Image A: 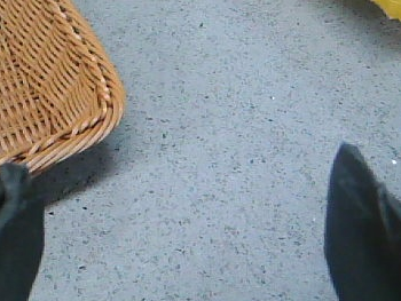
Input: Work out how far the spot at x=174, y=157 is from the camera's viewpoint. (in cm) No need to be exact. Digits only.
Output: 38
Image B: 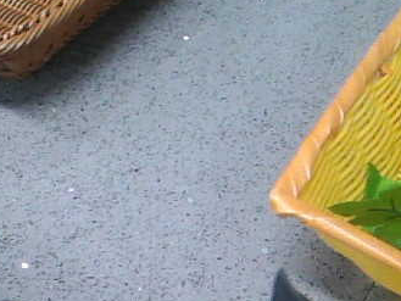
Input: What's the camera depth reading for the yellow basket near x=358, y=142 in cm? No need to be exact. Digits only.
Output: 36
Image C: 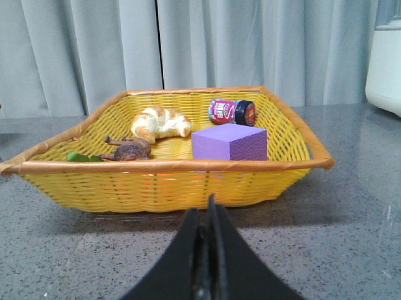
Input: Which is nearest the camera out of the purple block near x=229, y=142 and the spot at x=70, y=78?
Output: purple block near x=229, y=142
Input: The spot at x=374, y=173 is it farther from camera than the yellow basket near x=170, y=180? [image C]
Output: Yes.
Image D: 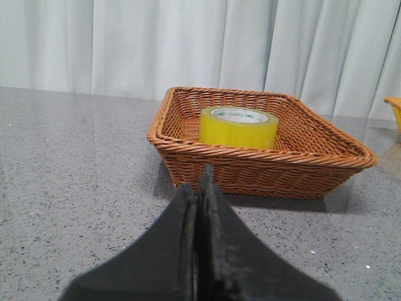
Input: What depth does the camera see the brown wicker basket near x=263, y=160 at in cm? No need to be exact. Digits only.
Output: 29
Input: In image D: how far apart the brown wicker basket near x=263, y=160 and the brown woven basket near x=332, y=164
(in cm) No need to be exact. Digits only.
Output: 7
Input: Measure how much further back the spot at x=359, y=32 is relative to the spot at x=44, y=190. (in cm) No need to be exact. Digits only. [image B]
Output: 12
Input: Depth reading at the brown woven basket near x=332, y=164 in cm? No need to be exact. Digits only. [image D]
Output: 30
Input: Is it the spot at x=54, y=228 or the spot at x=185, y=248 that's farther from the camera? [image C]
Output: spot at x=54, y=228
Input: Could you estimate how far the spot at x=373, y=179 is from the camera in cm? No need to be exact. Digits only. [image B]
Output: 36
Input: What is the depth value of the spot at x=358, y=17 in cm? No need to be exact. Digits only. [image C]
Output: 69
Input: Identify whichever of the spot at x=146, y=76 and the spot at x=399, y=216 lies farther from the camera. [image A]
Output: spot at x=146, y=76
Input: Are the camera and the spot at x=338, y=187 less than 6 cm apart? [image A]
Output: No.
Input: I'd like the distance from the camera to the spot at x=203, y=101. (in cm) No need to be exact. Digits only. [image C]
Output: 62
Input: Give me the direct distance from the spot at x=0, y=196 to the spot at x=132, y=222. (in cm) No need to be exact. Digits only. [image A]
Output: 25
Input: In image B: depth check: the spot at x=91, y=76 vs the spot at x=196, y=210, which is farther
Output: spot at x=91, y=76
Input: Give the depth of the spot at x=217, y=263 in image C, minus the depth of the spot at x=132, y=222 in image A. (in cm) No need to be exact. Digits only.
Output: -27
